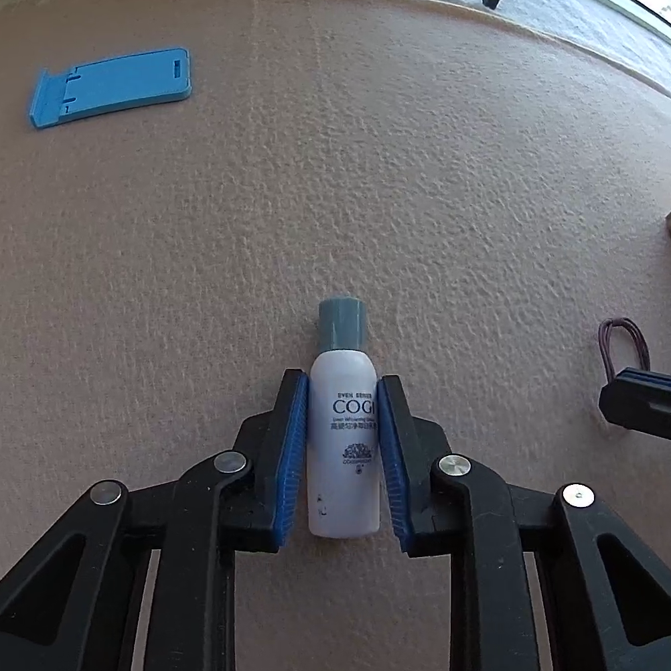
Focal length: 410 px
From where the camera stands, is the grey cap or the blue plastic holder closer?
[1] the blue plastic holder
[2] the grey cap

[2] the grey cap

